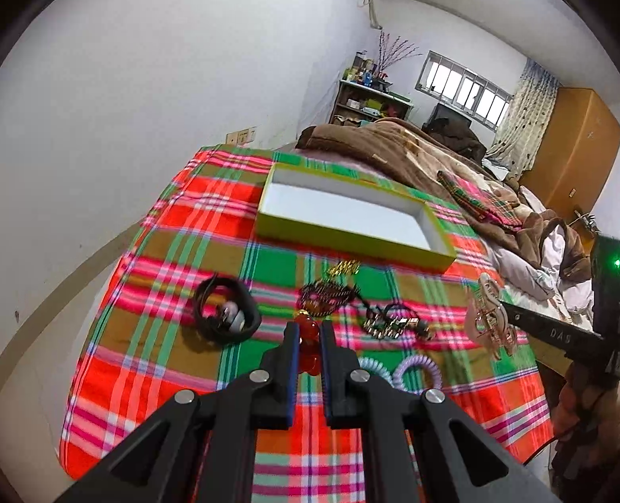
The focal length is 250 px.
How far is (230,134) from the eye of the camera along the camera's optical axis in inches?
43.83

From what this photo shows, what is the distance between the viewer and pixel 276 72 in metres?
1.120

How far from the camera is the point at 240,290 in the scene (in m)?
0.206

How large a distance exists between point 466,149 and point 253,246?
2488mm

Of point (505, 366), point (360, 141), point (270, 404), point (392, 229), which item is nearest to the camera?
point (270, 404)

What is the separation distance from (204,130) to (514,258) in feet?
4.214

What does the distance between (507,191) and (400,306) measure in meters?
1.342

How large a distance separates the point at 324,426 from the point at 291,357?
109 millimetres

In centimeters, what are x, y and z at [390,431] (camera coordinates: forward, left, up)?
(5.0, -2.2, -4.8)

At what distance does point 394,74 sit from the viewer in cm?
201.0

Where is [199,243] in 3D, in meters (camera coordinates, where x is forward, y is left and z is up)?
(0.250, 0.121, 0.010)

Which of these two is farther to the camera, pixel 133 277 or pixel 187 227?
pixel 187 227

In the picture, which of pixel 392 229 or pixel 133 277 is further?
pixel 392 229

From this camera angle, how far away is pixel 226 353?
174 millimetres

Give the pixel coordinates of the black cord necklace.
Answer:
(391, 319)

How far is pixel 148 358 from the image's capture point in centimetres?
14.8

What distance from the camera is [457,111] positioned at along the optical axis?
193.1cm

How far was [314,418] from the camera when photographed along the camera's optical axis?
151 mm
